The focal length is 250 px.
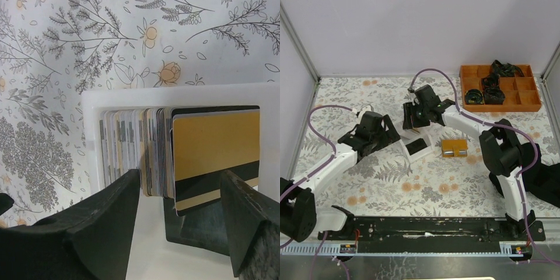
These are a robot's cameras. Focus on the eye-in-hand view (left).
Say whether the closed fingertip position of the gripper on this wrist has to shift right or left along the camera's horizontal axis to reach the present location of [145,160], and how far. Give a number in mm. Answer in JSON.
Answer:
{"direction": "left", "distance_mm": 20}

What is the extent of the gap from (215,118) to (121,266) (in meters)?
0.092

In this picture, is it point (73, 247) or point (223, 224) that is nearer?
point (73, 247)

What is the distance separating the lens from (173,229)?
23.2 centimetres

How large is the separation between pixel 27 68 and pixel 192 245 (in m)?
0.265

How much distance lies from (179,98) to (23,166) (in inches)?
11.12

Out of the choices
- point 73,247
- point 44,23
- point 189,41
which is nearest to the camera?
point 73,247

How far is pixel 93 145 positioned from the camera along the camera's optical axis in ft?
0.559

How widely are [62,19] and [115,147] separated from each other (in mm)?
177

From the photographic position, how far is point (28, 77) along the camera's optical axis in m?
0.315

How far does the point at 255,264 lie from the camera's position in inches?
2.90

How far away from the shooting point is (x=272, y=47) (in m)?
0.167

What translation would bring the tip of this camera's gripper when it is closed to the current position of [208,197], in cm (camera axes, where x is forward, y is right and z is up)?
(0.5, 1.9, -1.6)

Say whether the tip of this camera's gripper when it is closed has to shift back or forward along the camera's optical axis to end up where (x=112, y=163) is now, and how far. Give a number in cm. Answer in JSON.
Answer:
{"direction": "forward", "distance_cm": 1.9}

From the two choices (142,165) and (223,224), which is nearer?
(142,165)

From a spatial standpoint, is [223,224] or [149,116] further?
[223,224]

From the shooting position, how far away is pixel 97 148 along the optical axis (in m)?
0.169

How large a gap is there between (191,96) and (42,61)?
0.221 metres

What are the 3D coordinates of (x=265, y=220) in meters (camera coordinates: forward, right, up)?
(0.068, 0.036, -0.024)

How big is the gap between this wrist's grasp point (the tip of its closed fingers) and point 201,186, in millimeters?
16

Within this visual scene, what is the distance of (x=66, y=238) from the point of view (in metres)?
0.059

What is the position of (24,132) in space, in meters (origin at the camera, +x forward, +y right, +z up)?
(0.337, -0.140, 0.009)

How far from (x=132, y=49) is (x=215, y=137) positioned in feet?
0.418

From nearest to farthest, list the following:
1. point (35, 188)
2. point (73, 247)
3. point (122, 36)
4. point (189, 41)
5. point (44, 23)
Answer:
point (73, 247) → point (189, 41) → point (122, 36) → point (44, 23) → point (35, 188)

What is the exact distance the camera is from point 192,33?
19.8cm

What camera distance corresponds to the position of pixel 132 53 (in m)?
0.232

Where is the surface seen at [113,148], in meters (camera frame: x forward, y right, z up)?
(0.164, -0.016, -0.005)
